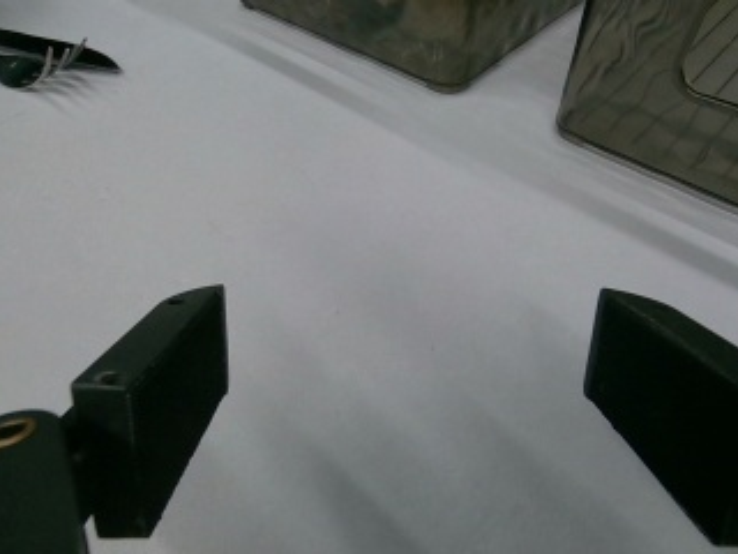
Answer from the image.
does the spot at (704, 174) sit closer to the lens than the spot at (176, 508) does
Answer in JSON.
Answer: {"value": false}
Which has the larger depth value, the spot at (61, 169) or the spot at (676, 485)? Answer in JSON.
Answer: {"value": "spot at (61, 169)"}
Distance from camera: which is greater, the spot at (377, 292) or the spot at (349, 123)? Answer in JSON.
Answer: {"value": "spot at (349, 123)"}
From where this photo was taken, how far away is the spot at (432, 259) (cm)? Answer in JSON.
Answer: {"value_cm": 15.6}
